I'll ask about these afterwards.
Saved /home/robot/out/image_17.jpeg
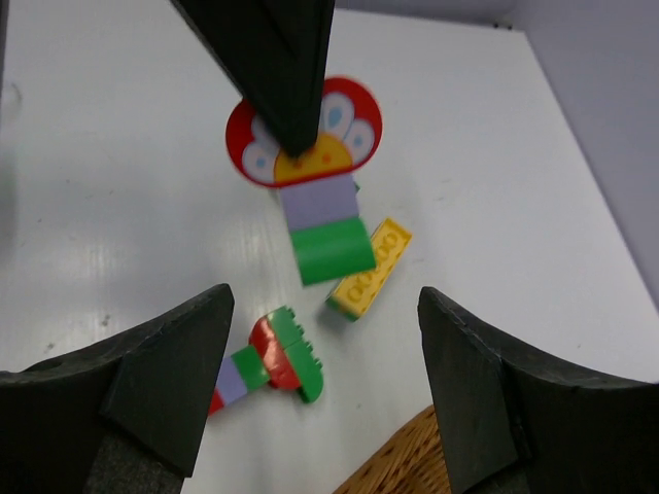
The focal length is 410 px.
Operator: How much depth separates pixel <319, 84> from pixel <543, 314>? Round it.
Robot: 30cm
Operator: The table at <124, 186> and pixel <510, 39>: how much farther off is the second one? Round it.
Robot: 27cm
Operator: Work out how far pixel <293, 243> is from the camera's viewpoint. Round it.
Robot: 16cm
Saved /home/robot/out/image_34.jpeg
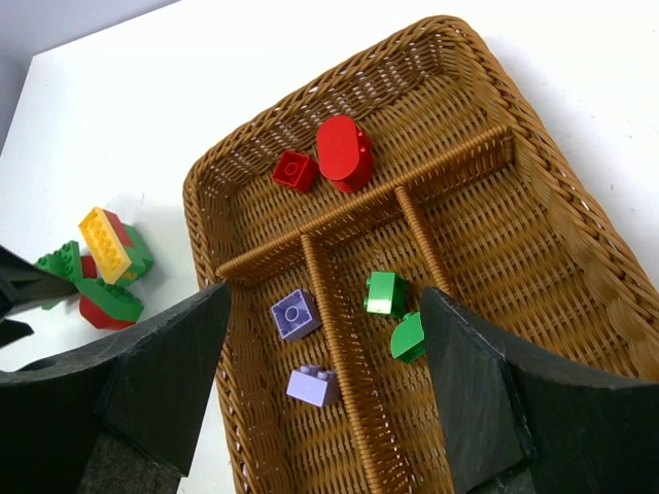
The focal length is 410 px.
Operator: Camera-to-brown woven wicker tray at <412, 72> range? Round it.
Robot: 36cm
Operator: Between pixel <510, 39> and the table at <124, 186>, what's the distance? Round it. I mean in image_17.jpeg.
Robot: 61cm
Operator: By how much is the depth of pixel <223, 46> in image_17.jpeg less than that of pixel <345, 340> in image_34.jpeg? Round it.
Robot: 17cm
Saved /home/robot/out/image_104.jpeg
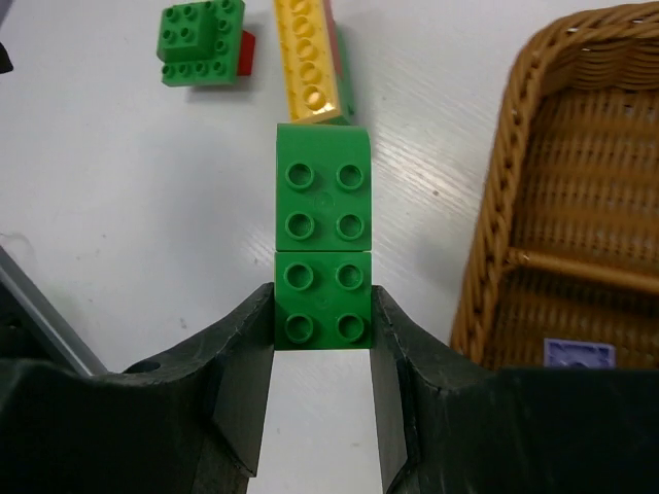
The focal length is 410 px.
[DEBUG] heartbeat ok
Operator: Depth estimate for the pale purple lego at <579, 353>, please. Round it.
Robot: 21cm
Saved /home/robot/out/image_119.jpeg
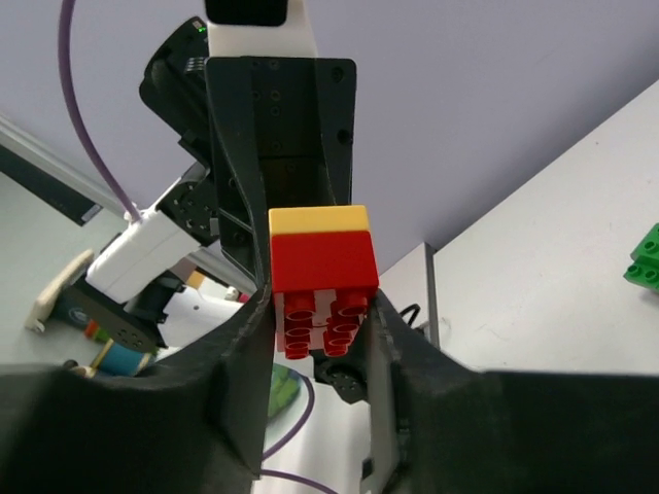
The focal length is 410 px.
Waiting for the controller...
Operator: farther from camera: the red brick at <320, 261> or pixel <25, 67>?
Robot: pixel <25, 67>
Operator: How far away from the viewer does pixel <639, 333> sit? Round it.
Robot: 33cm
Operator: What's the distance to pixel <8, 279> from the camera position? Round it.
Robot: 223cm
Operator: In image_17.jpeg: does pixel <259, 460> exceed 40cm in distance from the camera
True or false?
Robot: false
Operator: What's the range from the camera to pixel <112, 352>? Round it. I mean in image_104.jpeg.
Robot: 35cm
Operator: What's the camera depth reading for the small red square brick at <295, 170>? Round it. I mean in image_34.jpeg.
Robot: 39cm
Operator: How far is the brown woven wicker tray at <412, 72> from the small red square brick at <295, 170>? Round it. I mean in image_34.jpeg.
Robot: 14cm
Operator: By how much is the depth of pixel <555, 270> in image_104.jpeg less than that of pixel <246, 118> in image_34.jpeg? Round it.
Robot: 28cm
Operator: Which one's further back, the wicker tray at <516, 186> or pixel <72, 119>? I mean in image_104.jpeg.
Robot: pixel <72, 119>
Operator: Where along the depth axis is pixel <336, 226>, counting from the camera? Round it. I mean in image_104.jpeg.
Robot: 13cm
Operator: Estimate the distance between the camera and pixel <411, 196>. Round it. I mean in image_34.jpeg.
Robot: 31cm
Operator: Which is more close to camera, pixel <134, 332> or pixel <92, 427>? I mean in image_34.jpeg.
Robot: pixel <92, 427>
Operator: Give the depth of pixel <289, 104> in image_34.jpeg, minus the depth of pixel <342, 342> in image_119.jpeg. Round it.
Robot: 28cm
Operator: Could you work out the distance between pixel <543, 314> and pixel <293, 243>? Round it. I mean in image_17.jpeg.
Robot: 39cm
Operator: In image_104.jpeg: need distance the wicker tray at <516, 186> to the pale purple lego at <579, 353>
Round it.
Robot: 9cm
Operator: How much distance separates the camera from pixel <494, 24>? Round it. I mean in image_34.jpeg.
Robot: 37cm
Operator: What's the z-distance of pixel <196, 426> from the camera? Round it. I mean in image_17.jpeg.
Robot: 12cm
